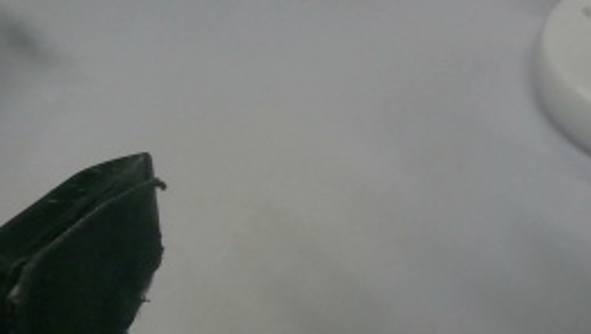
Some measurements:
Which is closest to the camera between the surface at <60, 139> and the surface at <533, 51>?
A. the surface at <60, 139>
B. the surface at <533, 51>
=> B
Does the camera see the surface at <553, 314> at a greater distance than the surface at <132, 219>?
A. Yes
B. No
=> A
Can you tell how far the surface at <510, 298> is from the camera?
A. 4.4 inches
B. 6.4 inches
C. 3.0 inches
=> B
Between the surface at <132, 123> and the surface at <248, 221>, what's closest to the camera?
A. the surface at <248, 221>
B. the surface at <132, 123>
=> A
Next, the distance between the surface at <60, 139> and the surface at <510, 298>.
A. 13.9 inches
B. 9.6 inches
C. 20.2 inches
D. 29.4 inches
=> B
Let me check the distance from the surface at <132, 123> to the surface at <533, 51>.
A. 8.6 inches
B. 16.4 inches
=> A
Any idea how far the surface at <132, 219> is from the surface at <553, 314>?
A. 1.2 inches
B. 5.5 inches
C. 2.6 inches
=> B
